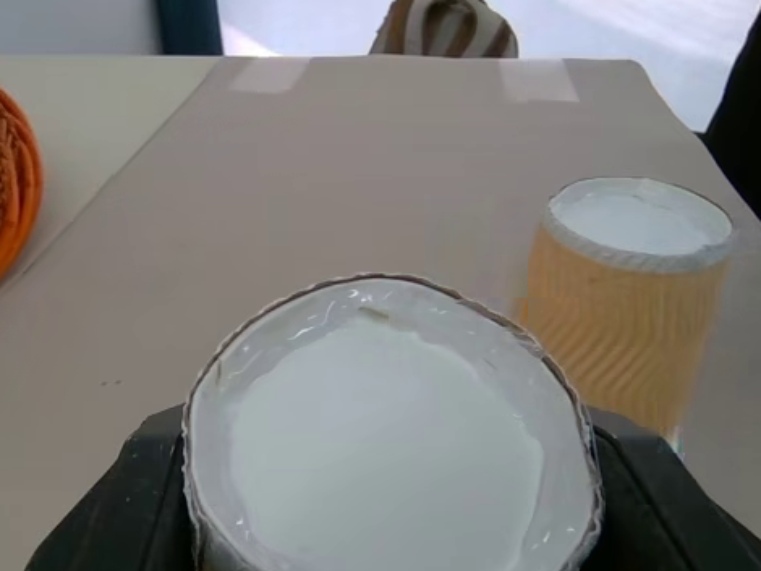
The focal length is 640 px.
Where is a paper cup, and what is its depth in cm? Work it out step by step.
Pixel: (391, 473)
Endpoints: (192, 521), (599, 510)
Size in pixels = √((599 − 192)² + (521 − 510)²) = 407 px
Physical size ≈ 4.5 cm
Distance = focal length × physical size / size in pixels = 640 × 4.5 / 407 = 7.1 cm
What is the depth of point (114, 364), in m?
0.261
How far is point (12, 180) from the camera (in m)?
0.322
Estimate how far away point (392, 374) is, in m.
0.083
